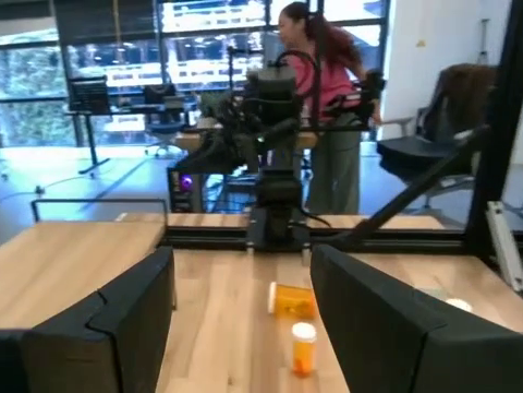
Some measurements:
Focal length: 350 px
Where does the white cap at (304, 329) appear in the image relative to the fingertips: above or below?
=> Below.
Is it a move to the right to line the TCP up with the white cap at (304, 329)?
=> Yep.
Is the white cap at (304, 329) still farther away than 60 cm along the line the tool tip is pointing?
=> Nope.
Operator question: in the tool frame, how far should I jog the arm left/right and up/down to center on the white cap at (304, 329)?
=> Right: 9.9 cm; down: 22.3 cm.
